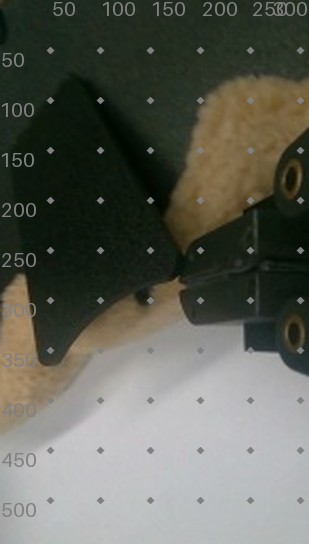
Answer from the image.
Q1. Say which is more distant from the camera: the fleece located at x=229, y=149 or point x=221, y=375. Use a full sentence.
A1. Between point x=221, y=375 and the fleece located at x=229, y=149, the one that lies farther from the camera is point x=221, y=375.

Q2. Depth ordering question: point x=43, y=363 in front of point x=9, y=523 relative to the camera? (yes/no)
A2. Yes.

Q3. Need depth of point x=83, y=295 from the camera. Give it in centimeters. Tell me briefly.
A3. The z-distance from the camera to point x=83, y=295 is 11.1 cm.

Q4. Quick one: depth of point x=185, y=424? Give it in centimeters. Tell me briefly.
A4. In camera coordinates, point x=185, y=424 has a depth of 15.6 cm.

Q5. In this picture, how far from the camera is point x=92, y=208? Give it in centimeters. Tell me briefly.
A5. The image puts point x=92, y=208 at a depth of 10.9 cm.

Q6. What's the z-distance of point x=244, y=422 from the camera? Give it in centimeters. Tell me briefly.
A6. Point x=244, y=422 lies at roughly 14.5 cm from the camera.

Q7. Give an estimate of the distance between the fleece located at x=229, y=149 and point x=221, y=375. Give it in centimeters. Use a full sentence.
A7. Going straight from the fleece located at x=229, y=149 to point x=221, y=375 covers 8.2 cm.

